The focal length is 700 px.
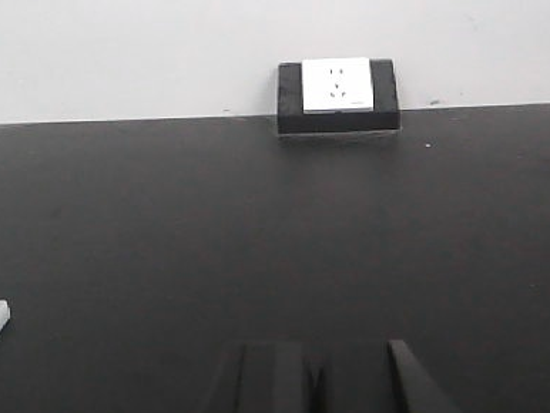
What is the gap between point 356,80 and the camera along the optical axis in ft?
2.724

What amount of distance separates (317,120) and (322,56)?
112mm

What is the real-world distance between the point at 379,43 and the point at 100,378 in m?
0.603

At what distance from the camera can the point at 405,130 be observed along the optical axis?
31.43 inches

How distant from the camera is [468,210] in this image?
0.594m

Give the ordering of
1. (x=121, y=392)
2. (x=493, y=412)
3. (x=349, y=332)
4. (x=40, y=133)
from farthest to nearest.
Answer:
(x=40, y=133), (x=349, y=332), (x=121, y=392), (x=493, y=412)

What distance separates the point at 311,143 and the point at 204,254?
0.268 m

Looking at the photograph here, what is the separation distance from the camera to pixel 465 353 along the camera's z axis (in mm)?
412

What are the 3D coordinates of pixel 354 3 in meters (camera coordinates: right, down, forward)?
(0.097, -0.249, 0.861)

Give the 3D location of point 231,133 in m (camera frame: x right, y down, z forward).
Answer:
(-0.050, -0.085, 0.821)

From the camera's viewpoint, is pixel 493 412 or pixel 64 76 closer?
pixel 493 412

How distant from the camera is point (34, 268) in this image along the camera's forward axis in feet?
1.779

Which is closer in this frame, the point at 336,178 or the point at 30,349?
the point at 30,349

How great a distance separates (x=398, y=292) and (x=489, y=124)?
388mm

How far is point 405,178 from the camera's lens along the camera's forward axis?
2.185ft

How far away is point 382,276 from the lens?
0.500m

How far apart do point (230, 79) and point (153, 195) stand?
293 mm

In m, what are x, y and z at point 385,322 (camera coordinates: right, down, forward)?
(0.070, 0.074, 0.446)

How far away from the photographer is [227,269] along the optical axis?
20.53 inches

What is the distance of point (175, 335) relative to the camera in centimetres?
44.7

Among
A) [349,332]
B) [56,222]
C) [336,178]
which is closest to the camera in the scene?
[349,332]

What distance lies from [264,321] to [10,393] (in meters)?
0.153

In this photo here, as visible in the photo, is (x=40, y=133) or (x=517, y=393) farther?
(x=40, y=133)
